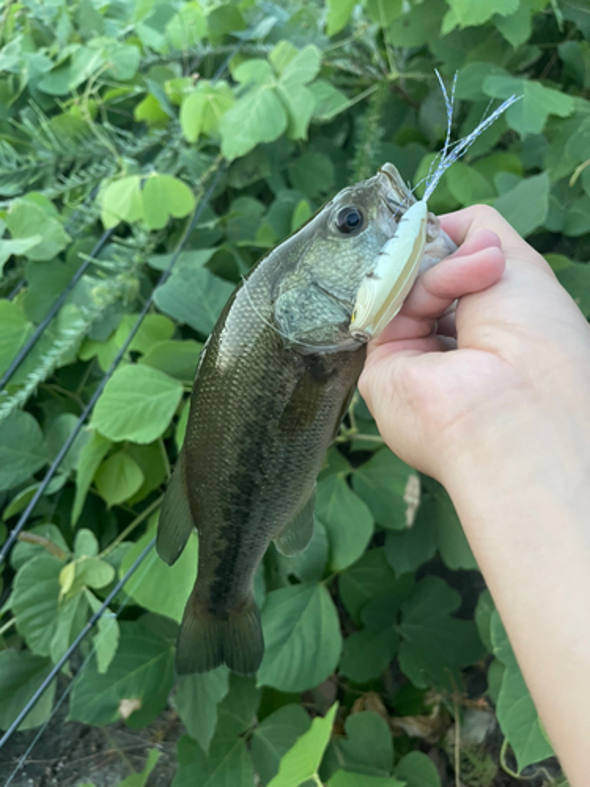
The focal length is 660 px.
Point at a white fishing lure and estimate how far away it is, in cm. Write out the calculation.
Pixel: (408, 240)
Opposite edges: (361, 337), (512, 98)
Span in the image = √((512 - 361)² + (337 - 98)²) = 283 px
Physical span ≈ 11.3 cm
Distance = focal length · physical span / span in the image = 660 · 11.3 / 283 = 26.4 cm
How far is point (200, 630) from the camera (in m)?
0.36
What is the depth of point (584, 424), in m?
0.26
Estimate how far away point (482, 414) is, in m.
0.27
